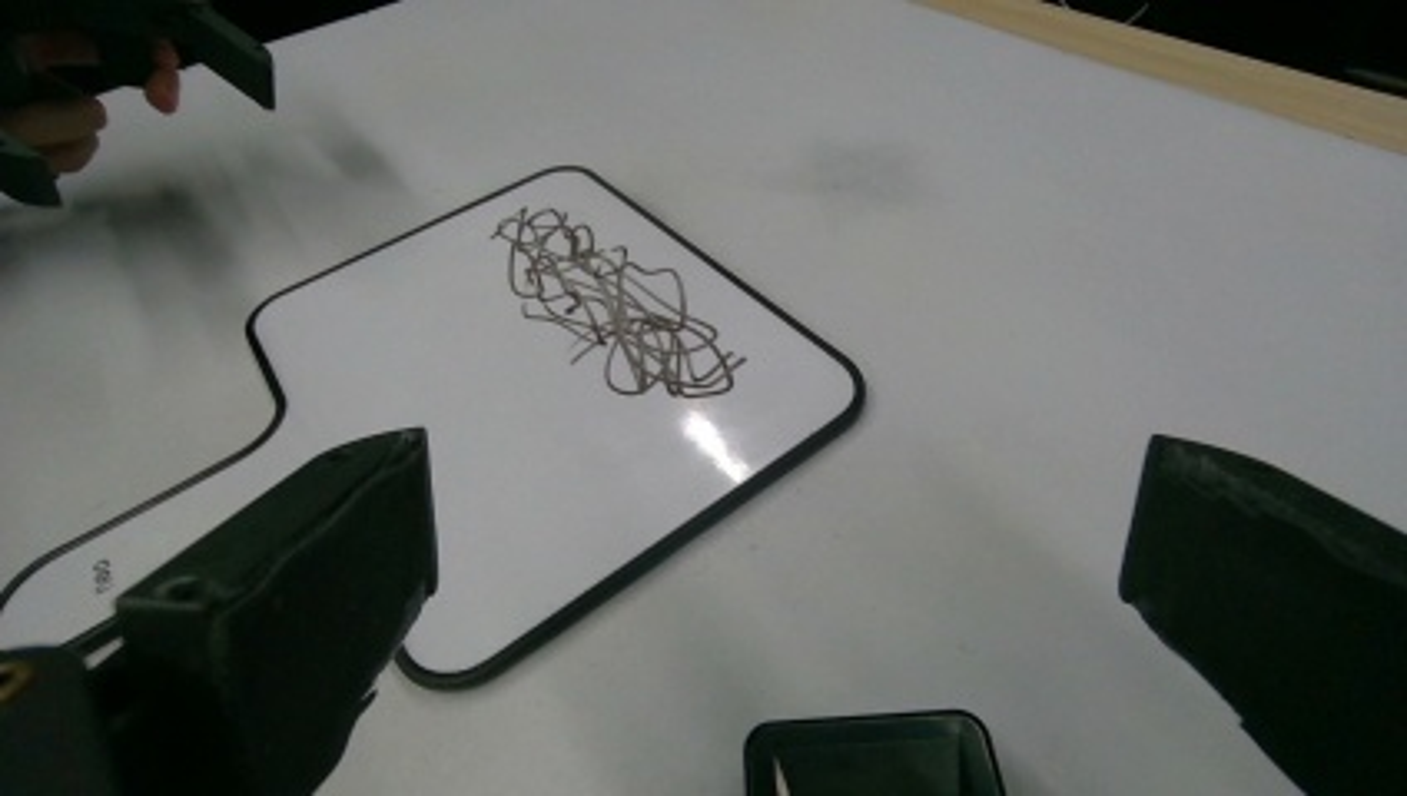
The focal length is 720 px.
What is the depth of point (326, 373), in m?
0.27
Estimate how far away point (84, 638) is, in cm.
19.5
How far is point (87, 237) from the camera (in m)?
0.36
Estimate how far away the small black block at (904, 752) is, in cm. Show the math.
True size ≈ 4.9 cm
Endpoints: (744, 752), (993, 752)
Size in pixels = 993 − 744 = 249 px
Distance from the camera = focal length × true size / size in pixels = 720 × 4.9 / 249 = 14.2 cm
